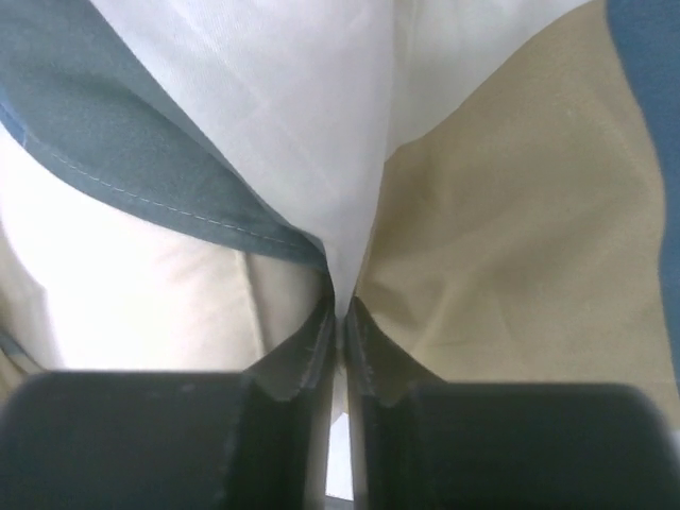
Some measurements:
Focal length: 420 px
the spot at (397, 276) depth value: 156 millimetres
which nearer the spot at (652, 237) or the spot at (219, 236): The spot at (652, 237)
depth to the pillowcase at (499, 213): 140 millimetres
distant one of the spot at (294, 478), the spot at (645, 284): The spot at (645, 284)
nearer to lens (the spot at (222, 341) / the spot at (421, 148)): The spot at (421, 148)
